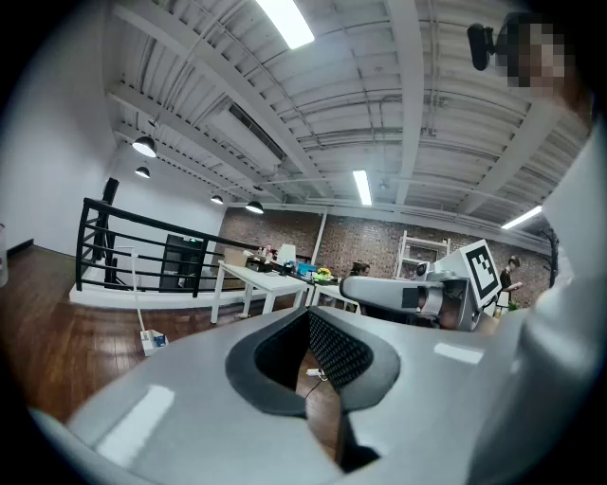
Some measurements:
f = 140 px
**Estimate the camera's range to the spot at <208, 143>. Give it in metres. Leave out the unit.**
2.56

**What distance separates the spot at <293, 241> from the camera? Give it in metres. Leave out the unit.**
4.69

**How far away does the spot at <240, 274> sit from the point where this was shot? Give it in metres. Leave out the unit.**
1.23

**Given 3m, is the spot at <347, 108> nearer the camera than that? (Y/N)**
Y

